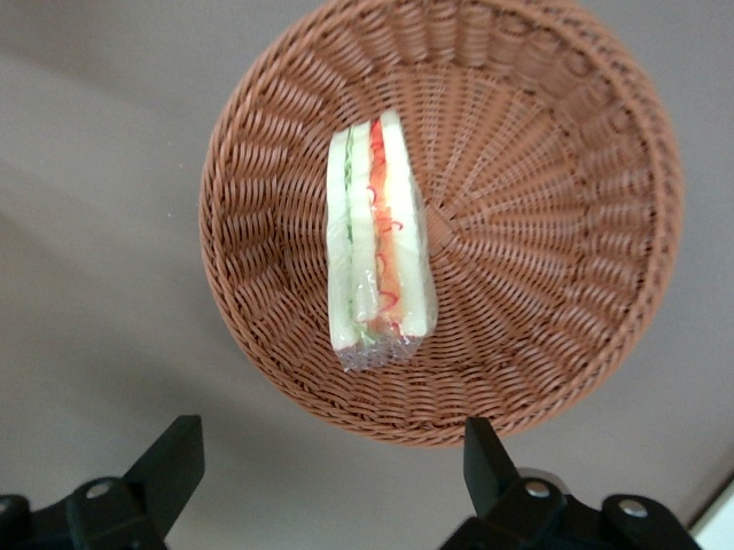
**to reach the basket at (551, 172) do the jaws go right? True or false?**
True

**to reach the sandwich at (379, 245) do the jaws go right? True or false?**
True

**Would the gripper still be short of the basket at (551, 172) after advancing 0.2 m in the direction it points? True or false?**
False

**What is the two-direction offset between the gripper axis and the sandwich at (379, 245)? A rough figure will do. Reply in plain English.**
The alignment correction needed for the sandwich at (379, 245) in the end effector's frame is 0.02 m right and 0.06 m up.

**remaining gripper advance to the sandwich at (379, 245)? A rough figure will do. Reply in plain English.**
The axial distance from the jaws to the sandwich at (379, 245) is 0.08 m.

